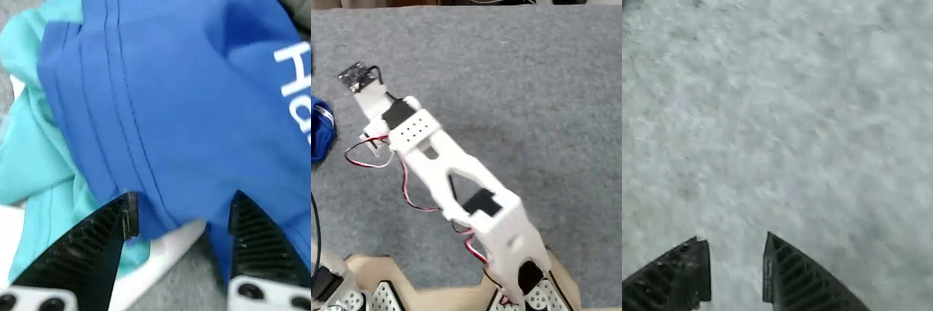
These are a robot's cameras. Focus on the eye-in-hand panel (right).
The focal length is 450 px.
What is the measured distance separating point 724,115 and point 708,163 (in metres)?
0.020

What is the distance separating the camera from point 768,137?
0.175 metres

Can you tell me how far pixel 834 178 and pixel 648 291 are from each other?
9.5cm

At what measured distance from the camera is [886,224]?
17.8cm

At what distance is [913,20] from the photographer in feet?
0.582

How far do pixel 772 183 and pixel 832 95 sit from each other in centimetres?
4.1

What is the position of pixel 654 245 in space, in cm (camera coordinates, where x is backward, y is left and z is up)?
(-17.5, 4.9, -3.6)

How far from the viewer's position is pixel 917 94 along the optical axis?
0.584ft

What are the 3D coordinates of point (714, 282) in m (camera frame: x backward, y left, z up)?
(-0.176, 0.025, -0.050)

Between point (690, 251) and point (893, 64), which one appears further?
point (893, 64)

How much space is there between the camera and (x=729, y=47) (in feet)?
0.568

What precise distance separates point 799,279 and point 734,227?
0.227ft

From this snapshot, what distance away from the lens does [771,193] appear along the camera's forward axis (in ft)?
0.577

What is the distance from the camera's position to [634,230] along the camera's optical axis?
0.174m

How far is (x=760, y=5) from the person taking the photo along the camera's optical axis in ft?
0.569

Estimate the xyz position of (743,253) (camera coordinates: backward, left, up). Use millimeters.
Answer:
(-176, 13, -39)

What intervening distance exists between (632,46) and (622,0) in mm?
18

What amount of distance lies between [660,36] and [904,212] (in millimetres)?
115

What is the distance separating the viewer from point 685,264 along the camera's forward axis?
11.3cm

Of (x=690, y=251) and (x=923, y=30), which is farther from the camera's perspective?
(x=923, y=30)

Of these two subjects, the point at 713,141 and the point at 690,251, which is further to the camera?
the point at 713,141
